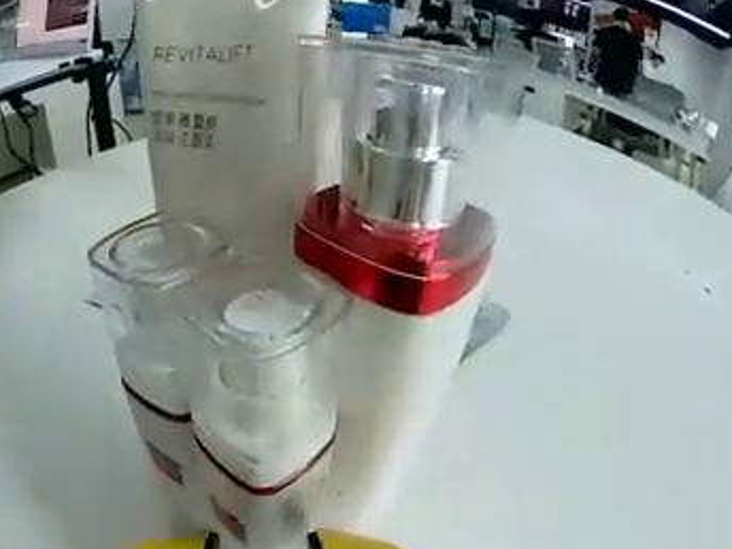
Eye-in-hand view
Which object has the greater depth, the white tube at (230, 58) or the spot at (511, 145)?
The spot at (511, 145), it's more distant.
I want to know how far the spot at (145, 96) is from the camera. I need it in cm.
I'd say 10.4 centimeters.
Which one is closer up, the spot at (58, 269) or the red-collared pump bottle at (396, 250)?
Pretty sure it's the red-collared pump bottle at (396, 250).
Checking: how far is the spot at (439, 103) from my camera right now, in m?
About 0.074 meters.
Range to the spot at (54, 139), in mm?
About 1551 millimeters from the camera.
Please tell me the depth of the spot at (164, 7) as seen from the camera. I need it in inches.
About 3.6 inches.
